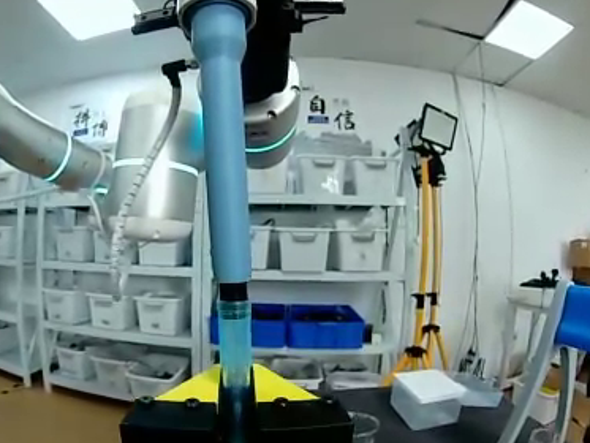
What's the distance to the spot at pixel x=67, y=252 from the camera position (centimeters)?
About 181.7 centimeters
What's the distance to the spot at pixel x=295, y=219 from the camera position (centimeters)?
About 221.2 centimeters
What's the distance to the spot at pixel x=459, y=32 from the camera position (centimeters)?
About 199.1 centimeters
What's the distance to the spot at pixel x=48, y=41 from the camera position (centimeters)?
About 176.8 centimeters
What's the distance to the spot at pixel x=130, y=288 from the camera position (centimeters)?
About 217.0 centimeters
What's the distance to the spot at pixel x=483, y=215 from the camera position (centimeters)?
About 247.8 centimeters
